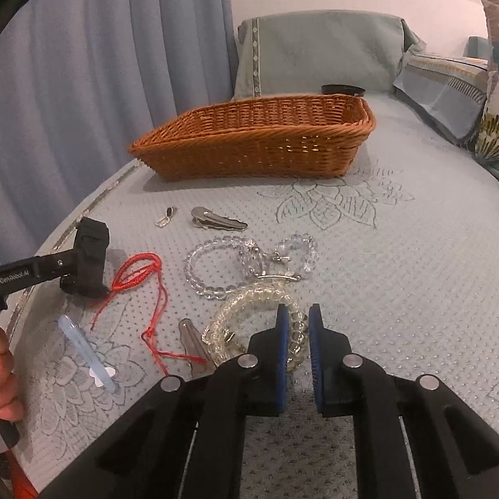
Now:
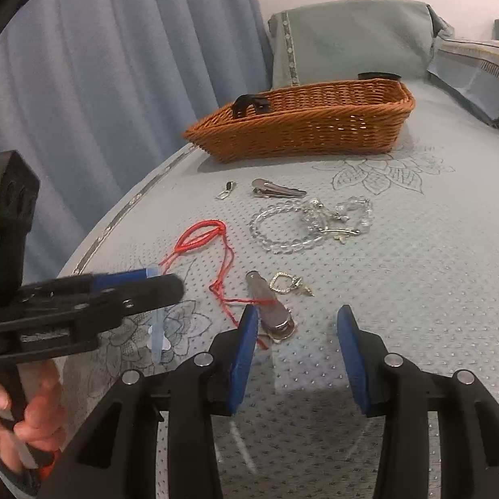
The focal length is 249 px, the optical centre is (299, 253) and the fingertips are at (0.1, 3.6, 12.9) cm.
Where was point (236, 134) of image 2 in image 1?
[182, 151]
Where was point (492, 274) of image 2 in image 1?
[449, 323]
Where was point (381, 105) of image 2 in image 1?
[337, 126]
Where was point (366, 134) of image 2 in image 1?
[318, 157]
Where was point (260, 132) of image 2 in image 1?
[206, 150]
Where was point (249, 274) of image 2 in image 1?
[182, 322]
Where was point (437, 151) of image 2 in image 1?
[396, 175]
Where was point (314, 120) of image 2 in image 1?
[263, 140]
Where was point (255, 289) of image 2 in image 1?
[187, 341]
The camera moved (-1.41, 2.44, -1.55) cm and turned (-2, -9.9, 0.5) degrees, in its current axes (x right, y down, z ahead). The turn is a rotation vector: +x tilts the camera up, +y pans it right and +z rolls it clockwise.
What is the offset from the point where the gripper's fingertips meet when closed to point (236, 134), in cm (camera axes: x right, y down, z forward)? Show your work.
Match in image 1: (182, 151)
Lens distortion: too large to triangulate
Depth by eye: about 25.6 cm
Right of the camera: about -7.2 cm
Down from the camera: about -13.7 cm
Offset = (right, down, depth) - fingertips = (-7.2, -13.7, 25.6) - (0.1, 3.6, 12.9) = (-7.3, -17.3, 12.7) cm
Is that point where the fingertips would close? no
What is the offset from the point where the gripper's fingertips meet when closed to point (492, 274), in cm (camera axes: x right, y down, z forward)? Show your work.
Match in image 1: (449, 323)
Lens distortion: too large to triangulate
Depth by eye: about 12.6 cm
Right of the camera: about 12.6 cm
Down from the camera: about 1.3 cm
Offset = (right, down, depth) - fingertips = (12.6, 1.3, 12.6) - (0.1, 3.6, 12.9) = (12.5, -2.3, -0.3) cm
Is that point where the fingertips would close? no
